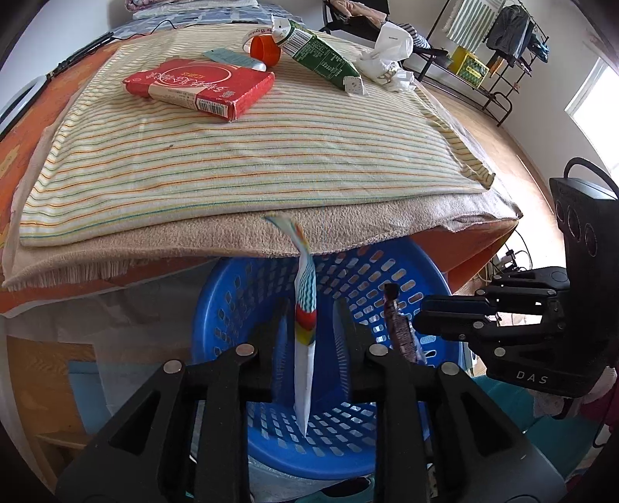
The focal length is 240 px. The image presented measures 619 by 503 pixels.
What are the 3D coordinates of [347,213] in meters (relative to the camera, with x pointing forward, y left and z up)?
(0.163, -0.026, 0.021)

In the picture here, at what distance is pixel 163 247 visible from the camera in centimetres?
11.1

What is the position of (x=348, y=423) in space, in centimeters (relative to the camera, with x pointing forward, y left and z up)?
(22.6, -4.6, -21.7)

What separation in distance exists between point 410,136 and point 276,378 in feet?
0.890

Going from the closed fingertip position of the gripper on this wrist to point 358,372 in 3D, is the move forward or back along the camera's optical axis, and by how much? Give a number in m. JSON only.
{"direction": "back", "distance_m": 0.063}

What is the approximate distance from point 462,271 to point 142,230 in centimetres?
52.1

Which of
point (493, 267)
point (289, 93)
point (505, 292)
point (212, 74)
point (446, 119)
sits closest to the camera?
point (505, 292)

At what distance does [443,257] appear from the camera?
1.144 ft

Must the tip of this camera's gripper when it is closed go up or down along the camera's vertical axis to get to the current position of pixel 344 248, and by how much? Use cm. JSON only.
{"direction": "up", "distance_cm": 3.2}

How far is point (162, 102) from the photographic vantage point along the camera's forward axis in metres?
0.160

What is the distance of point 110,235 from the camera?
4.16 inches

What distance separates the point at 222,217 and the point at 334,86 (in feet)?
0.750

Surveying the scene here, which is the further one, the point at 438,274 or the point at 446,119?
the point at 446,119

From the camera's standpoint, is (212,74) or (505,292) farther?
(212,74)

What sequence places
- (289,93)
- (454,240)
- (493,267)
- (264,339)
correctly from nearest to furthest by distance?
(264,339) → (289,93) → (454,240) → (493,267)

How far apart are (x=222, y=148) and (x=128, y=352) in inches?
15.55

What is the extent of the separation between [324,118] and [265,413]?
0.329 m

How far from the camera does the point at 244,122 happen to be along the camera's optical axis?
0.573ft

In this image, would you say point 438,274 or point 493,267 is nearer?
point 438,274

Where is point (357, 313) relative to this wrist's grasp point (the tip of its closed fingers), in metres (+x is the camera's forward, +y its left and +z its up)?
(0.181, -0.065, -0.060)

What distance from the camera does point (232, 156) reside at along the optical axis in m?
0.154

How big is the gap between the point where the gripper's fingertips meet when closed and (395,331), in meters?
0.088

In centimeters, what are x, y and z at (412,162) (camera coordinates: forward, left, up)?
(21.6, -10.3, 8.3)

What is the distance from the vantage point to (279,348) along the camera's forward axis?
82 mm

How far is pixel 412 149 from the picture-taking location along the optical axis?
228 millimetres

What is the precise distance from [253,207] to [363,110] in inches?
7.17

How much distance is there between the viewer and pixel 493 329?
4.02 inches
